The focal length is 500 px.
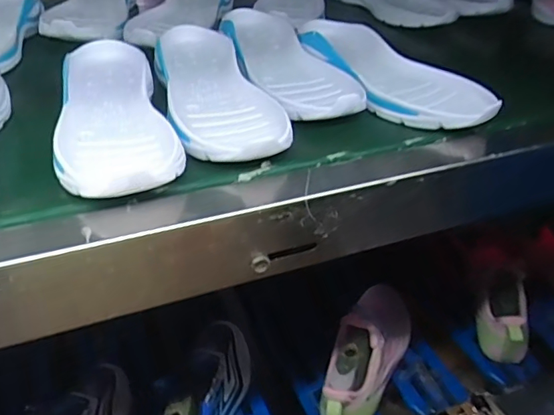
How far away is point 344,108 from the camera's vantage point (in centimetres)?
47.1

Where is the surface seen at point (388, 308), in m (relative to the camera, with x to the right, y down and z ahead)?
(0.170, 0.155, 0.770)

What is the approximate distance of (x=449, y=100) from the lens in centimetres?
52.6

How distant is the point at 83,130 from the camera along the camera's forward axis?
44.4cm

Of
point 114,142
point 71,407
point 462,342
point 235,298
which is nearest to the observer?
point 114,142

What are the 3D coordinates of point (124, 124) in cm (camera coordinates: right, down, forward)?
(-13.8, -7.5, 45.5)

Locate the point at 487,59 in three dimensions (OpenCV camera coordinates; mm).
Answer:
(408, -287, 977)

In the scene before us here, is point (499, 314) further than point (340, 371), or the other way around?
point (499, 314)

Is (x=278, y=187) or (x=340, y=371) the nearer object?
(x=278, y=187)

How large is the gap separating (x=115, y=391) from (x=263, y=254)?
0.391 metres

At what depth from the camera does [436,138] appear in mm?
484

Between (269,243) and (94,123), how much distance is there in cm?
19.4

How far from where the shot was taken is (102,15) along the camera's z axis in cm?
68.7

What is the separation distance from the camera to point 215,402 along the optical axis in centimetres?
63.0

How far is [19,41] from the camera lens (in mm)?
591

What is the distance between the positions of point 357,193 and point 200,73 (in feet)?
0.764

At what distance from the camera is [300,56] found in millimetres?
581

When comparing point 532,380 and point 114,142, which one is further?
point 532,380

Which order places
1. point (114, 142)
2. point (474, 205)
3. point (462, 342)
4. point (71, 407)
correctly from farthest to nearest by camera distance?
point (474, 205)
point (462, 342)
point (71, 407)
point (114, 142)

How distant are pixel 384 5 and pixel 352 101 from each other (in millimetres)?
407

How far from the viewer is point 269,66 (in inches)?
22.64

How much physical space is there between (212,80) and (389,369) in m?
0.460

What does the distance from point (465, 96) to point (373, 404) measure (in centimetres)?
40.4
